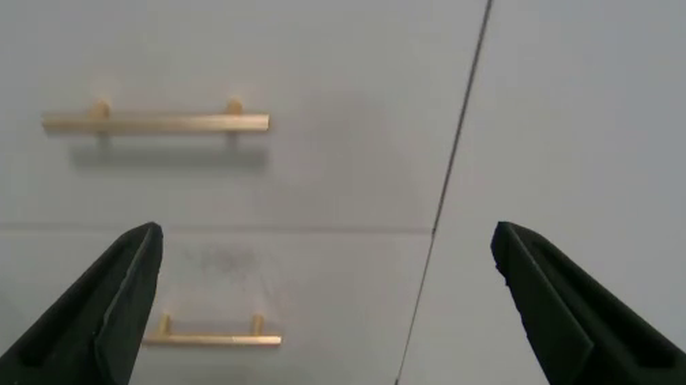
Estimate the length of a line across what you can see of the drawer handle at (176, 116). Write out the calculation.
Actual span ~ 13.7 cm
Opposite edges: (42, 118), (268, 115)
Apparent span = sqrt((268 - 42)**2 + (118 - 115)**2) = 226 px
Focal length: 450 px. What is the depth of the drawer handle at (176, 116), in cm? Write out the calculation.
Depth = focal length * actual span / apparent span = 450 * 13.7 / 226 = 27.3 cm
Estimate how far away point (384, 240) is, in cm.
37.5
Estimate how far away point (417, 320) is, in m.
0.456
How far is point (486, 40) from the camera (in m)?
0.259
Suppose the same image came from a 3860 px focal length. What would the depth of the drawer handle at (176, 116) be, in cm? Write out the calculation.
Depth = focal length * actual span / apparent span = 3860 * 13.7 / 226 = 234.0 cm
